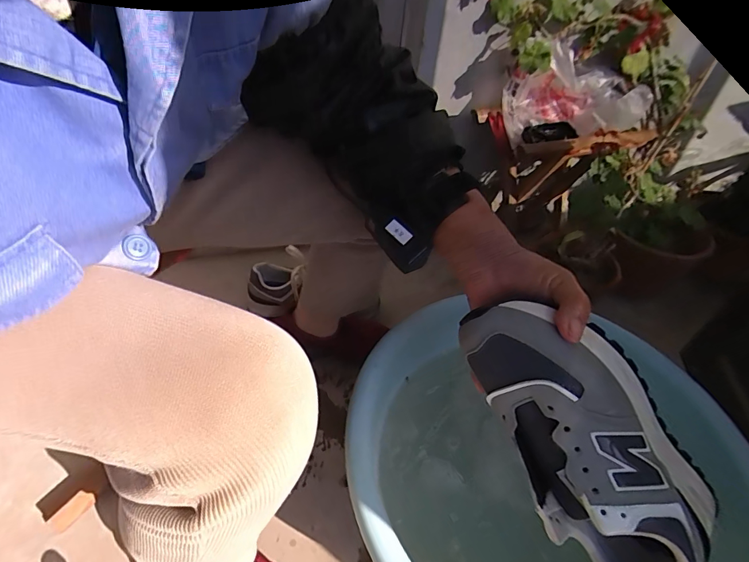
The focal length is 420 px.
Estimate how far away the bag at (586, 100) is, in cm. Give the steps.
Endpoints: (502, 94), (653, 95)
Actual span: about 29.4 cm
Apparent span = sqrt((653 - 502)^2 + (95 - 94)^2) = 151 px
Depth = focal length * actual span / apparent span = 420 * 29.4 / 151 = 81.8 cm
